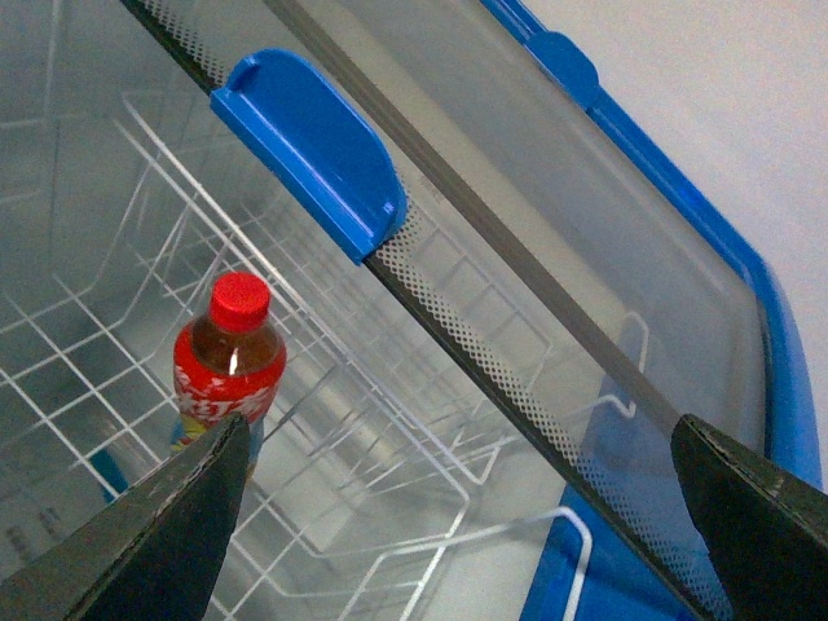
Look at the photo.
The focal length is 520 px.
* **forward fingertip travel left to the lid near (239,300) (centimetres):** 15.7
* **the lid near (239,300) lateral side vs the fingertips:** left
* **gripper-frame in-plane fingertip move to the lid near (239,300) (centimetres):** 9.8 left, 5.6 down
